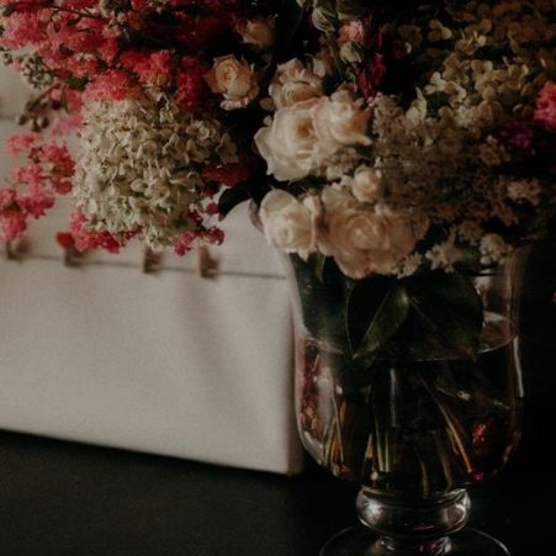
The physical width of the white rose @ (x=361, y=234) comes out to 2 inches.
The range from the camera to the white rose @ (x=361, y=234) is 41 inches.
